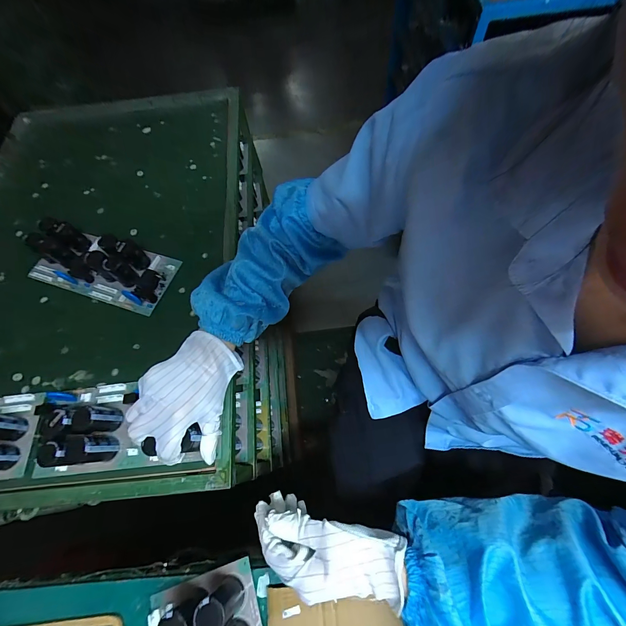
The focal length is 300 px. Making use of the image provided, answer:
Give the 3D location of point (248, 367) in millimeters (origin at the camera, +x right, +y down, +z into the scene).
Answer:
(-117, 99, 545)

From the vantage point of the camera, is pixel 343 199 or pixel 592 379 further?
pixel 343 199

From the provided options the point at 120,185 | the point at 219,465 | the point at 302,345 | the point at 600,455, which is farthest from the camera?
the point at 302,345

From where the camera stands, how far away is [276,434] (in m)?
0.724

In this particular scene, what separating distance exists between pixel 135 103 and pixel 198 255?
0.488m

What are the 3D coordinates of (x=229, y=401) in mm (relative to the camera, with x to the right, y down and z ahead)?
(-111, 119, 402)

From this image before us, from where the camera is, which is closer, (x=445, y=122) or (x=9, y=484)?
(x=445, y=122)

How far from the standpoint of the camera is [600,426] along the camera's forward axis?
0.744ft

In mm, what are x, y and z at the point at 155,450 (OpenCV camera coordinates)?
(-175, 152, 332)

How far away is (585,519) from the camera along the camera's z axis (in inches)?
11.45

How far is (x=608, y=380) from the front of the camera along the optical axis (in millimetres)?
177

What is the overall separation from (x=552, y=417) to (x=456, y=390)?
0.087 metres

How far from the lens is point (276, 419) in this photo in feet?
2.435

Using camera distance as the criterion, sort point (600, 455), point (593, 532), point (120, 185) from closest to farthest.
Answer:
point (600, 455)
point (593, 532)
point (120, 185)

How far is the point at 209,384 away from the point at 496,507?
32.8cm

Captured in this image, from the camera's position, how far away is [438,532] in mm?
301

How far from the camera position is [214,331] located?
0.352m

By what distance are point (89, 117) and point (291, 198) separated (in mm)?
717

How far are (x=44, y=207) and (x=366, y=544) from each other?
809 millimetres

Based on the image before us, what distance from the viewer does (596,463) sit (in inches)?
9.36

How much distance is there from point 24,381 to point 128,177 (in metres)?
0.446

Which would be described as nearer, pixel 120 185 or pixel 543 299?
pixel 543 299

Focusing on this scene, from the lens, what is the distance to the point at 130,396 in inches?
15.98
